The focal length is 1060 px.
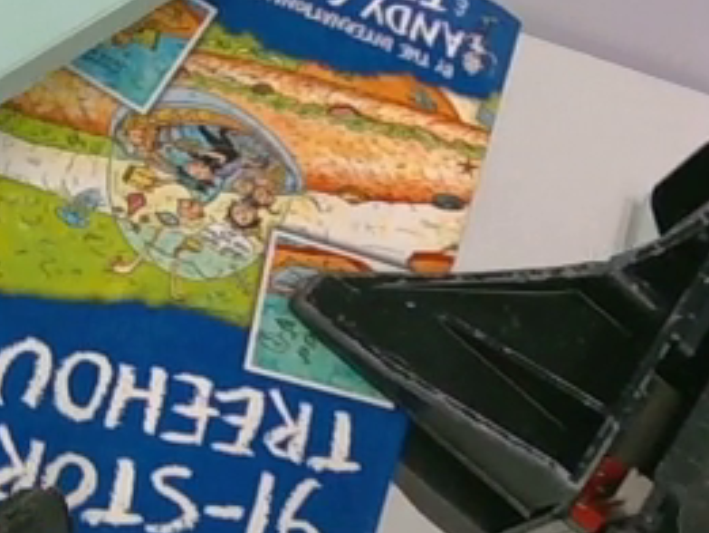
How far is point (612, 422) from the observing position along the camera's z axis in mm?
256

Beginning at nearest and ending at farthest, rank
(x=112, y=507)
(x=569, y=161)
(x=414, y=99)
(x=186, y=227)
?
(x=112, y=507) → (x=186, y=227) → (x=414, y=99) → (x=569, y=161)

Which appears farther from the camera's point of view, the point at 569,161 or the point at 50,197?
the point at 569,161

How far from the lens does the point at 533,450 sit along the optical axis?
254 mm

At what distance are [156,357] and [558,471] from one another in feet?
0.325

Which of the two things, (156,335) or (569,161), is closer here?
(156,335)

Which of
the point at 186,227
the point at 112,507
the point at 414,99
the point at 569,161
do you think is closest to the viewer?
the point at 112,507

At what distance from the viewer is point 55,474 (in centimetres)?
23.1

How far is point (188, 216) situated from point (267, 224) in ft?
0.066

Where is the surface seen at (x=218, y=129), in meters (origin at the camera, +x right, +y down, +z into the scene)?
(-0.035, -0.035, 0.280)

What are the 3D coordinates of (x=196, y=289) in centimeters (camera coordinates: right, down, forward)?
(-3.8, 0.6, 26.0)

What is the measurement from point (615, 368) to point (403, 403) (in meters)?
0.058

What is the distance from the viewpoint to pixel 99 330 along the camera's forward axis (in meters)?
0.247

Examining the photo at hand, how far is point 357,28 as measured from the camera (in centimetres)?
30.5

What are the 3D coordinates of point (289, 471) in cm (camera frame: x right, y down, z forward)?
(-1.5, 4.9, 24.8)

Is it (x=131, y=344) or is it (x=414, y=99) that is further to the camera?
(x=414, y=99)

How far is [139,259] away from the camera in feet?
0.848

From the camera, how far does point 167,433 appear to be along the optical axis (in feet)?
0.797

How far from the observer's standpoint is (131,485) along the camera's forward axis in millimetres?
235

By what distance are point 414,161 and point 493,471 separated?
3.48 inches

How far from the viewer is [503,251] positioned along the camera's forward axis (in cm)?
73.8

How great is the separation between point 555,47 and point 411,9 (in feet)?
1.891

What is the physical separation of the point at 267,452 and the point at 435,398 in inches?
1.69
